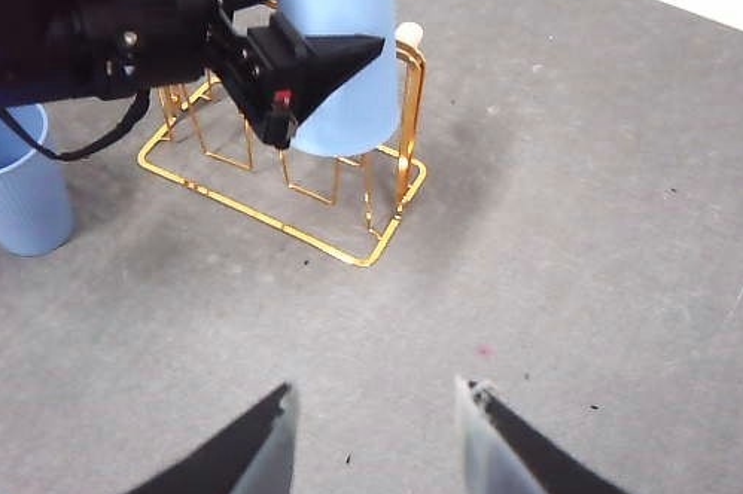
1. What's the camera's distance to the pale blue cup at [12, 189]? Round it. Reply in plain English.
Approximately 44 centimeters.
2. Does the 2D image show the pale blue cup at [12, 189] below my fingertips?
No.
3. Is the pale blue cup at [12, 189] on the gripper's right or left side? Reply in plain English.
Left, no doubt.
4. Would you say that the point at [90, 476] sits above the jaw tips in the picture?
No.
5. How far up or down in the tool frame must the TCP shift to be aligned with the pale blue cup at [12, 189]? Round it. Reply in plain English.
It's 4 centimeters down.
